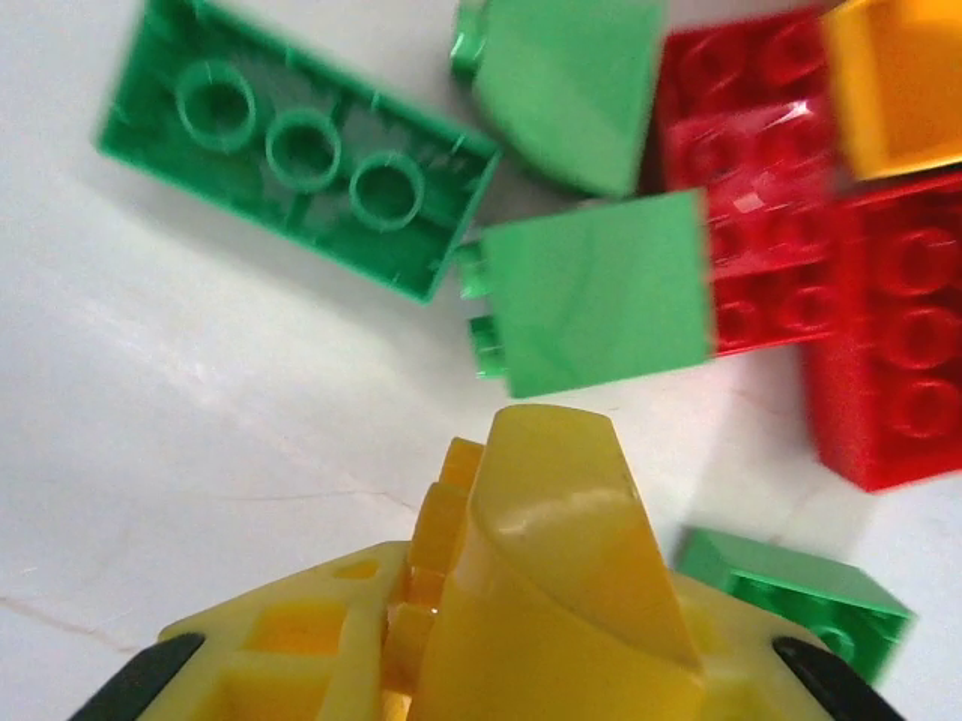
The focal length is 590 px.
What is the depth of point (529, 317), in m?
0.105
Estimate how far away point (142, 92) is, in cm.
10.1
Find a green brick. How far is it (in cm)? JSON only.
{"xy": [226, 111], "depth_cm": 10.4}
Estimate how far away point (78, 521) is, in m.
0.140
